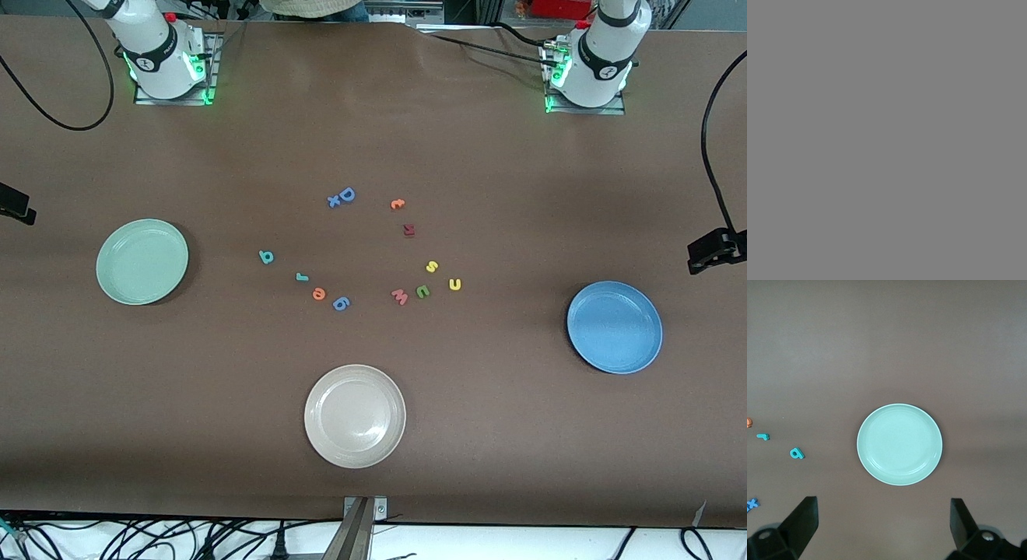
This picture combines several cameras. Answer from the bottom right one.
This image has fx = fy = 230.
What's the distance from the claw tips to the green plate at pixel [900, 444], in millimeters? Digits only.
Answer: 379
